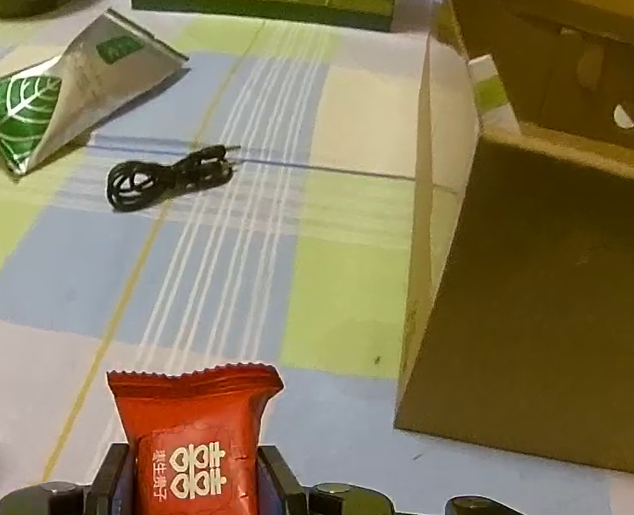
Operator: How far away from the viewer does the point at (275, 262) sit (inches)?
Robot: 12.8 inches
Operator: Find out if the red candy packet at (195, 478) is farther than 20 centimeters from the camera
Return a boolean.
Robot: False
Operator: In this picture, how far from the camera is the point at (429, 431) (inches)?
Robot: 9.7 inches
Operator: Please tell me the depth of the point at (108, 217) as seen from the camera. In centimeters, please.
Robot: 33.9 centimeters
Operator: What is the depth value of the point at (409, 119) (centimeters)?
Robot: 47.6 centimeters
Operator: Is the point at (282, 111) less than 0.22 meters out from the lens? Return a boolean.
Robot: False
